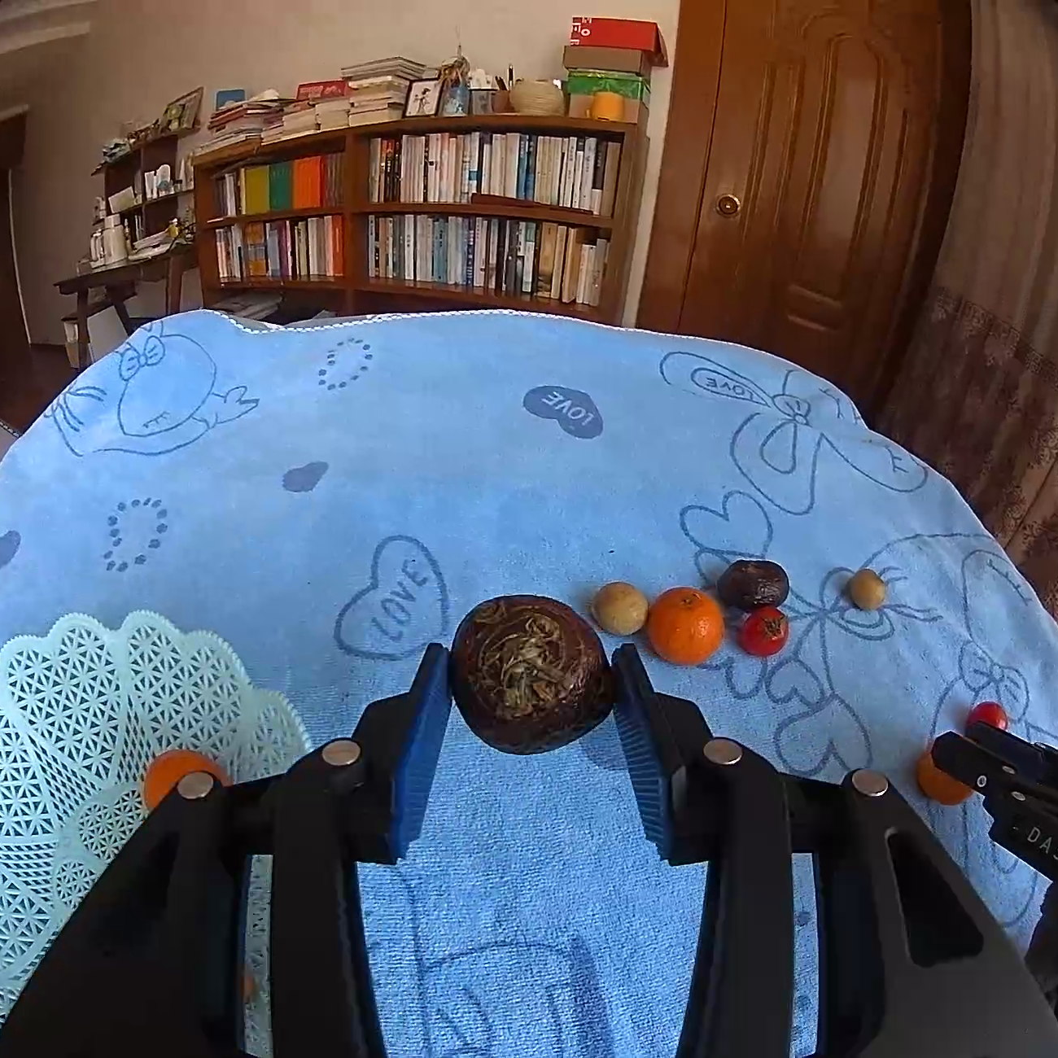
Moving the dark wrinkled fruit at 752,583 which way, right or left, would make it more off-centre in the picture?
right

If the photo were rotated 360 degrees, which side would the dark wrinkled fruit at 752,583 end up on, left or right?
right

